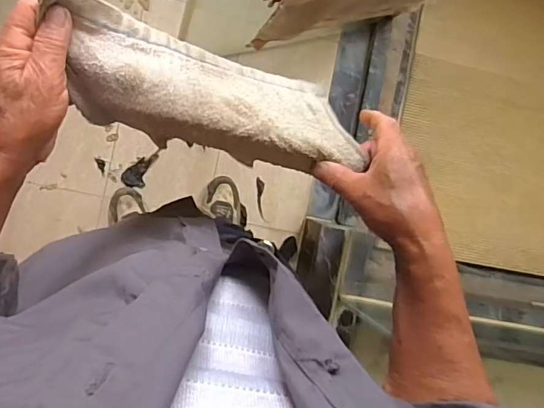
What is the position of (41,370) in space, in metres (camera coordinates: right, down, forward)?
(-0.108, 0.077, 0.217)

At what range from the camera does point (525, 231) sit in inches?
67.03

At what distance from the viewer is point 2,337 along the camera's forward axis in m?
0.276

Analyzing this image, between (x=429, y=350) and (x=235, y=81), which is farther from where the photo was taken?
(x=235, y=81)

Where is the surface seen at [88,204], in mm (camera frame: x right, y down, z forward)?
(-552, -1, 1362)

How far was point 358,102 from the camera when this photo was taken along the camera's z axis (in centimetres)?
148.1

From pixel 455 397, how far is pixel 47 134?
0.401 meters

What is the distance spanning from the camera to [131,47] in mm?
414

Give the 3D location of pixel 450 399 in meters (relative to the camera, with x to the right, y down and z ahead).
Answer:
(0.145, 0.160, 0.426)

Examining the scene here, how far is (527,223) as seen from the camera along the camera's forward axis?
169.8 cm

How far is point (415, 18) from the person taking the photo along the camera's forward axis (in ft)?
4.895

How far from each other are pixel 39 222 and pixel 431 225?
125.9 centimetres

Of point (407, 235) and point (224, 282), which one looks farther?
point (407, 235)

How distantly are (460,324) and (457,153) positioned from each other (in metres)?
1.318

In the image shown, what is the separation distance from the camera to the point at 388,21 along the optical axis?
4.783 feet

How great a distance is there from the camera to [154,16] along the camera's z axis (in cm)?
135.5

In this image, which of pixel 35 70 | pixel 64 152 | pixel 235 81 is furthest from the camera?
pixel 64 152

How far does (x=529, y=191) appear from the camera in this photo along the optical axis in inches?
65.77

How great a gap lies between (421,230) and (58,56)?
34.4 cm

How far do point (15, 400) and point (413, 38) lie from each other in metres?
1.554

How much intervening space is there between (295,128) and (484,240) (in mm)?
1408

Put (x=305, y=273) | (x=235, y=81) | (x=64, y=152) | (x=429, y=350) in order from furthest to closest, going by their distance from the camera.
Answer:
1. (x=305, y=273)
2. (x=64, y=152)
3. (x=235, y=81)
4. (x=429, y=350)

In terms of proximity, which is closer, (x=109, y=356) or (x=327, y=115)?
(x=109, y=356)
